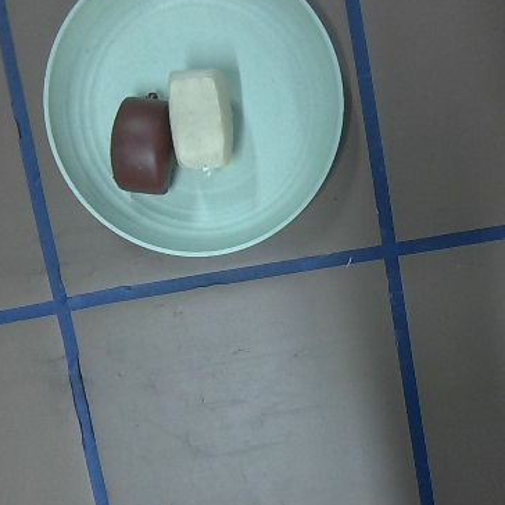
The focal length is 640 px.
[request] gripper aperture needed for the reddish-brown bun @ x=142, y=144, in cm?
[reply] 3.8
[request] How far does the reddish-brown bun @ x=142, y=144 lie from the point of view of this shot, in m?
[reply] 0.412
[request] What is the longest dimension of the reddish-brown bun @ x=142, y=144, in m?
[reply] 0.062
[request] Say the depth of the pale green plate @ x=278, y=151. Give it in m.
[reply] 0.449
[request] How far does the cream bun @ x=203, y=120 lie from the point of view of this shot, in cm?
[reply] 40.6
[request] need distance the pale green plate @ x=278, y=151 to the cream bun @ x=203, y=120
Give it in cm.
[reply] 6.3
